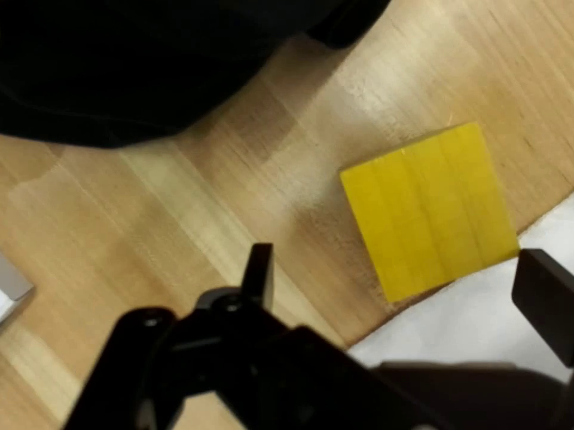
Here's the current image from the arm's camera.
Of point x=494, y=380 and point x=192, y=239, the one sitting further away is point x=192, y=239.
Of point x=345, y=143 and point x=494, y=408, the camera is closer to point x=494, y=408.
Point x=456, y=177 sits 14.7 centimeters from the camera.
